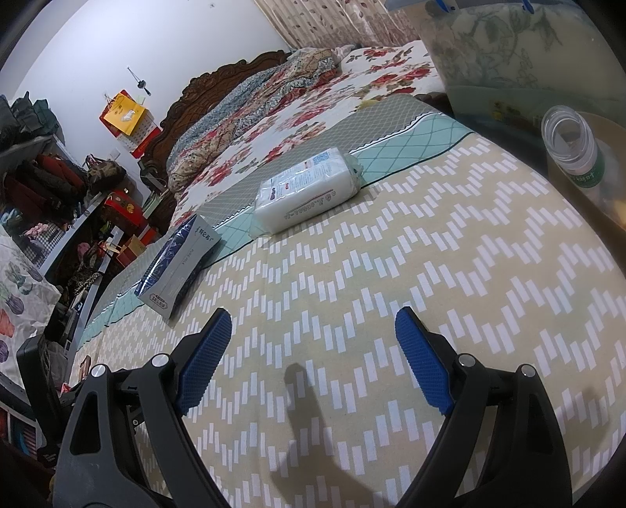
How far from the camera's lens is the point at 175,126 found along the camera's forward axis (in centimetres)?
172.2

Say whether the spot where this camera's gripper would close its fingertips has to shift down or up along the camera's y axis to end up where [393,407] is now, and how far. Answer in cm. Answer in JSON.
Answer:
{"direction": "down", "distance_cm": 3.9}

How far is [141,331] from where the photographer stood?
0.875ft

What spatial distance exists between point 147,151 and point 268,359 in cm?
241.3

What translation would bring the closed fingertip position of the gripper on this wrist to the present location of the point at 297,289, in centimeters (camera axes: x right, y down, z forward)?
(-1.3, -0.8, 4.7)

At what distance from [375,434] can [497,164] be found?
20.8 centimetres

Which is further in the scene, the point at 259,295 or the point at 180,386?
the point at 259,295

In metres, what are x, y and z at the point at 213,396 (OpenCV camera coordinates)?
(-0.075, 0.110, 0.146)

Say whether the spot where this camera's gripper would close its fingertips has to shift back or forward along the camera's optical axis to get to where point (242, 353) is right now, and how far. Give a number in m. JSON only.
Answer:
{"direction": "forward", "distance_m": 0.032}

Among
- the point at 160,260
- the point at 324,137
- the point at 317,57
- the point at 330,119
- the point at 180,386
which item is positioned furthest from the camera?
the point at 317,57

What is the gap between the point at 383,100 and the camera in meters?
0.353

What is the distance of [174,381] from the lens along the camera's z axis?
0.062 meters

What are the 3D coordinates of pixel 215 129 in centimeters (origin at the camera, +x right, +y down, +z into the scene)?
(-70.2, -87.8, 147.3)

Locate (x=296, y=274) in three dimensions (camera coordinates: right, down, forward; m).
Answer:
(-0.013, 0.018, 0.188)

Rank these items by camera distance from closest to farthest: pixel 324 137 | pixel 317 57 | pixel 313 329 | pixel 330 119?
pixel 313 329 < pixel 324 137 < pixel 330 119 < pixel 317 57

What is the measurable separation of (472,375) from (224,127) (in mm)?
1633

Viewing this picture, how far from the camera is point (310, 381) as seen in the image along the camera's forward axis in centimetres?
12.4

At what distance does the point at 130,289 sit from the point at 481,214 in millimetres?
596

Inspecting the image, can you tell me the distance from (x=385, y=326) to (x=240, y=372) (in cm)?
10.5

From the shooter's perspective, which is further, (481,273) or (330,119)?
(330,119)

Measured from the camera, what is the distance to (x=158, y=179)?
6.131 feet

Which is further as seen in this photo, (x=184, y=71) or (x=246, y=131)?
(x=184, y=71)

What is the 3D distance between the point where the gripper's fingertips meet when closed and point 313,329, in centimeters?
2.3

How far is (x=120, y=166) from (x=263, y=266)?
2357 mm

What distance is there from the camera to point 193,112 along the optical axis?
172.2 centimetres

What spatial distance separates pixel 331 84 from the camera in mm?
1030

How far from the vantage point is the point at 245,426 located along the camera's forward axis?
0.120m
